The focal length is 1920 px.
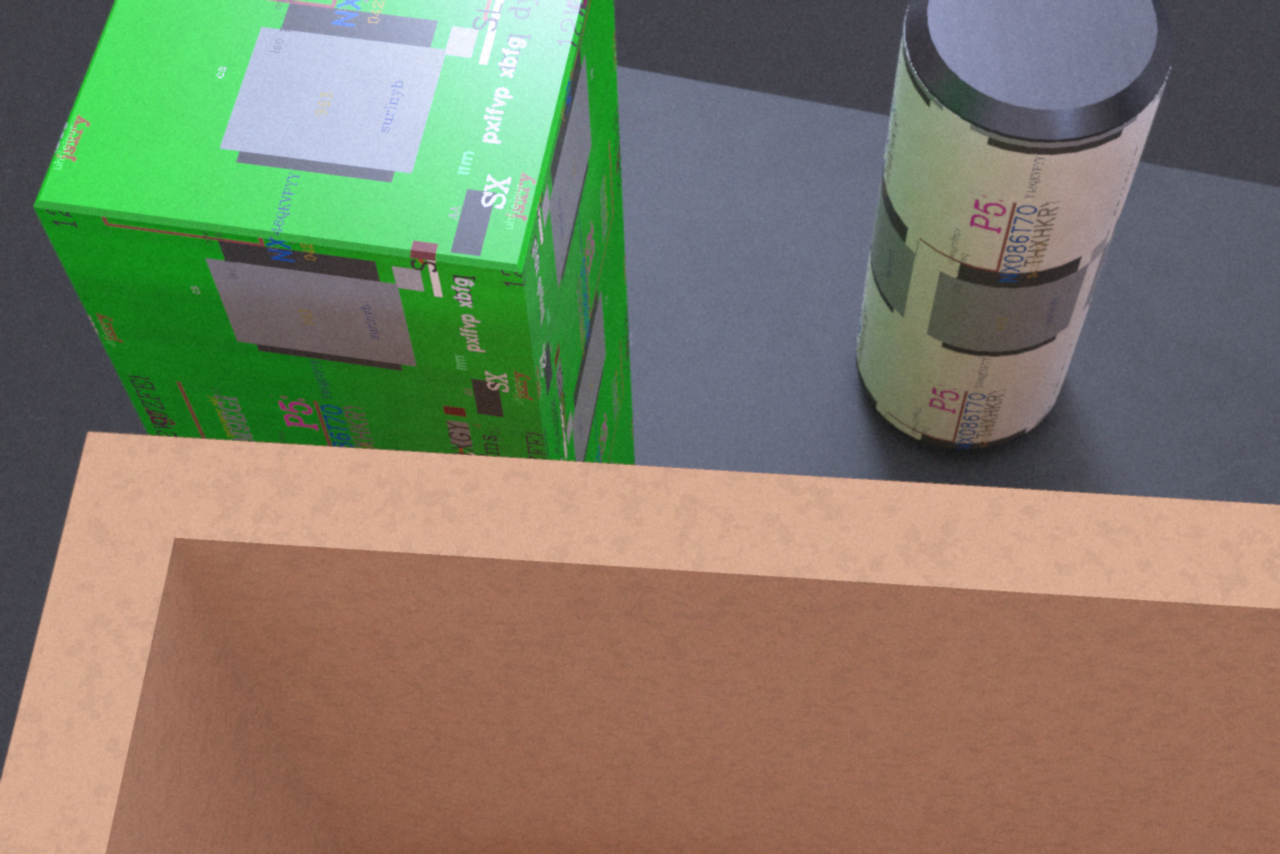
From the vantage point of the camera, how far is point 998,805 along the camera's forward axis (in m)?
0.294

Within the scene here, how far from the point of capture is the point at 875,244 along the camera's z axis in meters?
0.443

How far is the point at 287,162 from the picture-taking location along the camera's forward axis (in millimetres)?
274

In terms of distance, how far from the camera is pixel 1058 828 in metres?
0.301

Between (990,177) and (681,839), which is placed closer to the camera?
(681,839)

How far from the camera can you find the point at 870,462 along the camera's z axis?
0.483 meters

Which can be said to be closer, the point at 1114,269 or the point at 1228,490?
the point at 1228,490

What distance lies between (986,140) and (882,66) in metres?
1.343

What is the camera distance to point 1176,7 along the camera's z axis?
1.710m

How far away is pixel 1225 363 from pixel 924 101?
0.156 m

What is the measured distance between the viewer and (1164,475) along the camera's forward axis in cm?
48.0

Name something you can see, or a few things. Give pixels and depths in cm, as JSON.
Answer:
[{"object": "box", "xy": [356, 223], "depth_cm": 26.8}]

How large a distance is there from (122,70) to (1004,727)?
0.519 feet

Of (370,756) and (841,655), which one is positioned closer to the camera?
(841,655)

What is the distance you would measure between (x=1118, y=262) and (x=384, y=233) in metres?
0.293

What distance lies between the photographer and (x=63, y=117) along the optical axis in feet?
5.492

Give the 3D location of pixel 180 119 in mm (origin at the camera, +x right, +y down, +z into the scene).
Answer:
(-66, -44, 278)

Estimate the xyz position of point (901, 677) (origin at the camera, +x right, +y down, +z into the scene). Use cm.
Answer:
(3.4, 3.3, 25.2)
